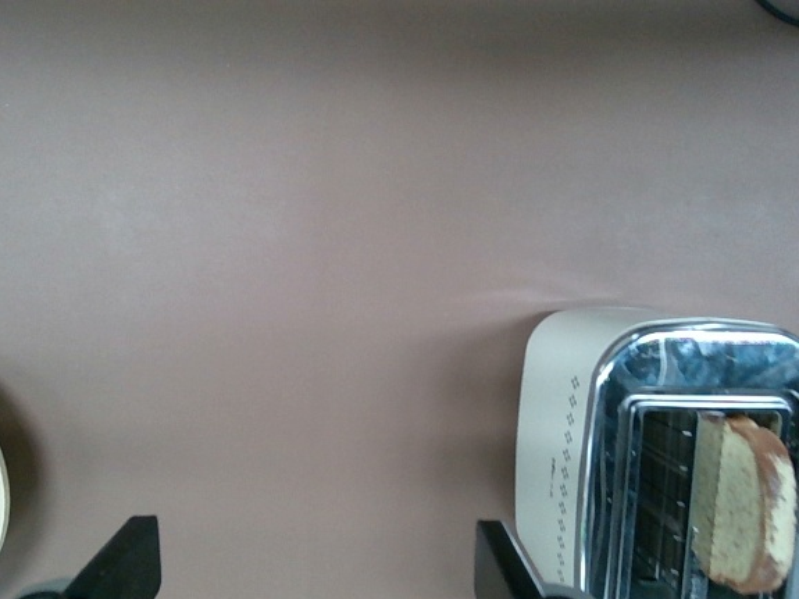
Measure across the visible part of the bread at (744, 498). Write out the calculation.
True size: about 10.6 cm
Edge pixels: (744, 417), (744, 592)
Apparent size = 592 - 417 = 175 px
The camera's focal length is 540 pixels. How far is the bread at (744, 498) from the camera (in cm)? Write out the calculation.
Depth = focal length * true size / apparent size = 540 * 10.6 / 175 = 32.7 cm
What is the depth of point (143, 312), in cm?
52.3
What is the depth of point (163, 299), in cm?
52.2
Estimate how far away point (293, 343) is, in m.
0.524
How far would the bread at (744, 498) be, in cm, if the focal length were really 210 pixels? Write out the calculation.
Depth = focal length * true size / apparent size = 210 * 10.6 / 175 = 12.7 cm
